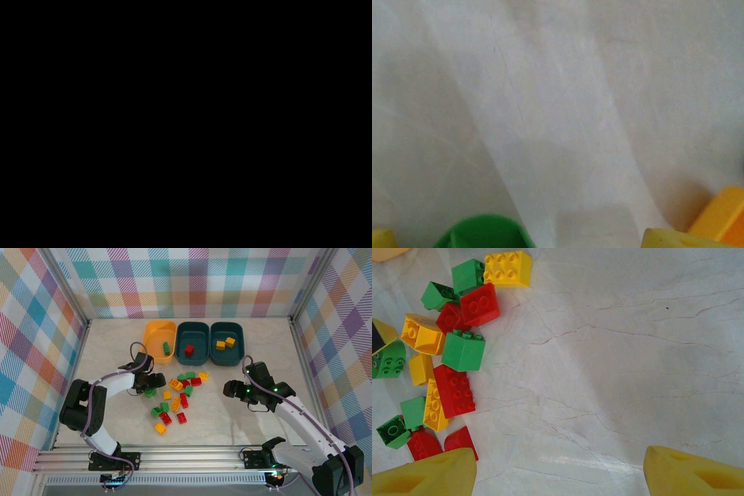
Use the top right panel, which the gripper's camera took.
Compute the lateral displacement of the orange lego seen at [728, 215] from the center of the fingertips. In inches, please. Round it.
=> That's 3 in to the right.
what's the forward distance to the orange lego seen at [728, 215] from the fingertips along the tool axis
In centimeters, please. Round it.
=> About 1 cm along the axis.
